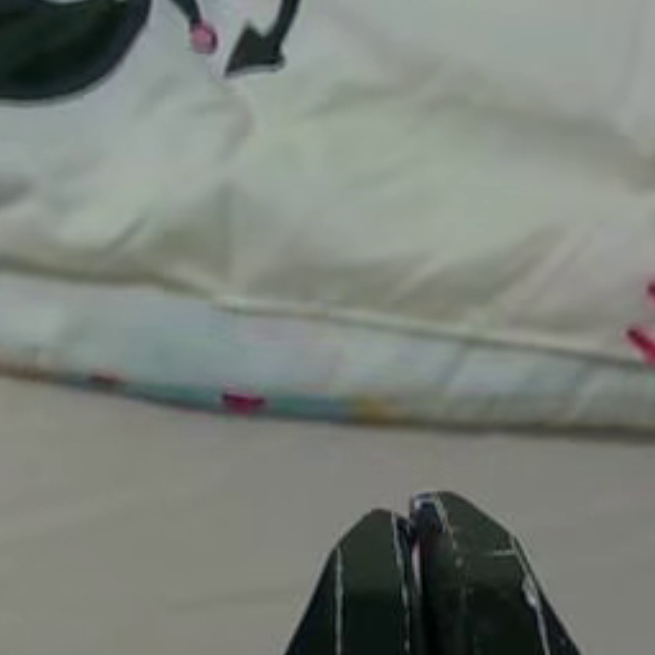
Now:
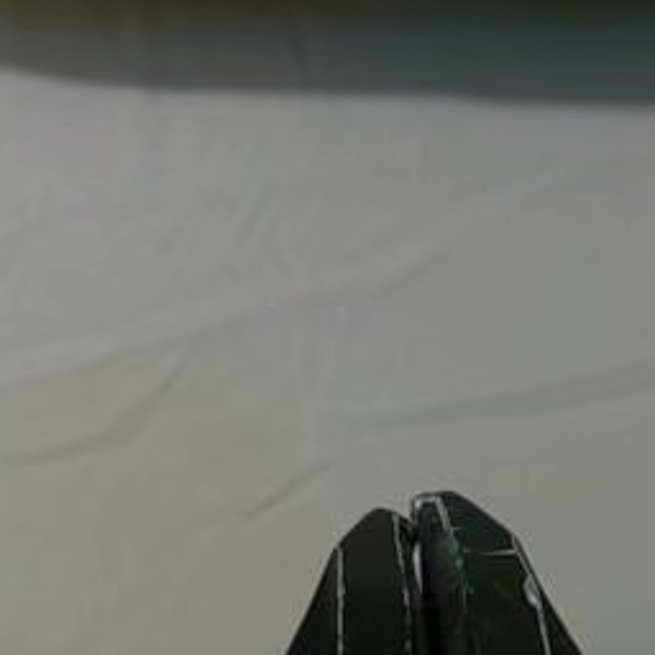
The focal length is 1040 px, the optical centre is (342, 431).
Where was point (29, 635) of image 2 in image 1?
out of view
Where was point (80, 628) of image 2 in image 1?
out of view
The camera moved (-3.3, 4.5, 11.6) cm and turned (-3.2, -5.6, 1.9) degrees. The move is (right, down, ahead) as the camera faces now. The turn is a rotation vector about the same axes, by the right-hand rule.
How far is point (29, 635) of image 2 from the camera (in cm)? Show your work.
Same point in image 1: out of view, so can't triangulate
Depth by eye ≈ 22.2 cm
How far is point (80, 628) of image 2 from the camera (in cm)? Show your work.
Same point in image 1: out of view, so can't triangulate
Depth by eye ≈ 22.1 cm
